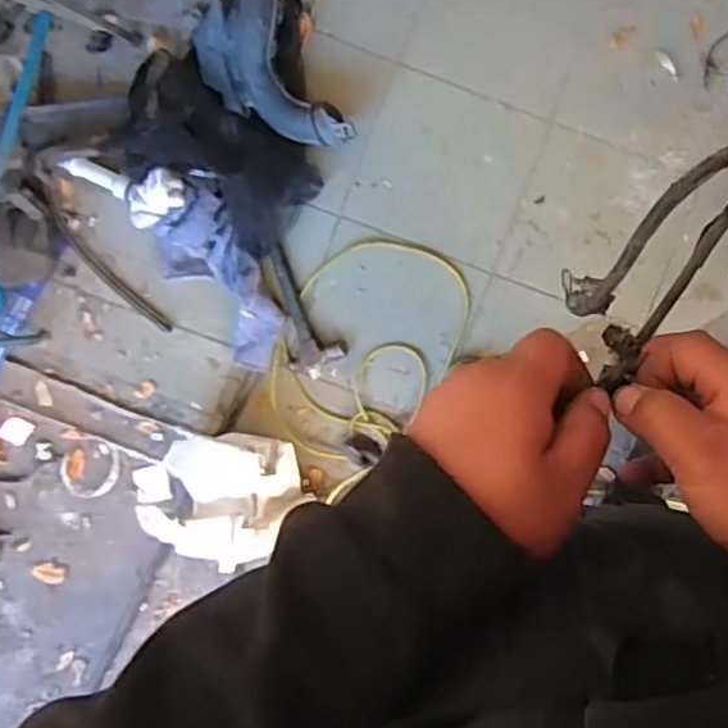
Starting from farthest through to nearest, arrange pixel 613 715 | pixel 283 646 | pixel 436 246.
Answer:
pixel 436 246
pixel 283 646
pixel 613 715

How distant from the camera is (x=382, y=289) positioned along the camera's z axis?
4.650 ft

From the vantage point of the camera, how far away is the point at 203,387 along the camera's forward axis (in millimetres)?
1514

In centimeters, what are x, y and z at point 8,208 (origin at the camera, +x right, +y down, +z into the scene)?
(-59.6, -28.5, 153.5)

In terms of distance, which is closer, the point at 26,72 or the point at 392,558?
the point at 392,558

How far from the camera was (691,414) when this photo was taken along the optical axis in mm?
333

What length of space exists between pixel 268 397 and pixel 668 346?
1.117 m

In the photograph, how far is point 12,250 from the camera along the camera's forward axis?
154.3 centimetres

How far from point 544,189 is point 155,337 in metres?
0.784

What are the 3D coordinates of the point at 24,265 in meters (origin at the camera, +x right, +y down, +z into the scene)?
(-0.574, -0.184, 1.553)

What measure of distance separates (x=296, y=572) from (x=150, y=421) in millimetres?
1269

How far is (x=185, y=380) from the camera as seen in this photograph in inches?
60.05

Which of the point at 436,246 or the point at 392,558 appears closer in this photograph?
the point at 392,558

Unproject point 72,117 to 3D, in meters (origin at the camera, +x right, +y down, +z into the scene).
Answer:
(-0.495, -0.454, 1.524)

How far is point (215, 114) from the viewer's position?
4.660 ft

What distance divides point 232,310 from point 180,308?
0.354 ft

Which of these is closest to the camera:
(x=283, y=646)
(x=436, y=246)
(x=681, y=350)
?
(x=283, y=646)

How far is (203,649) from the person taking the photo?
31.7 cm

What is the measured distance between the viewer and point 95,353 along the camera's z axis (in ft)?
5.107

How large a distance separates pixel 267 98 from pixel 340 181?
7.23 inches

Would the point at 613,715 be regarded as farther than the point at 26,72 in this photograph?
No

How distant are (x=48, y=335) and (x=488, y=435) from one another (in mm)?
1381

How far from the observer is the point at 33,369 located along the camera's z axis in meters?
1.574
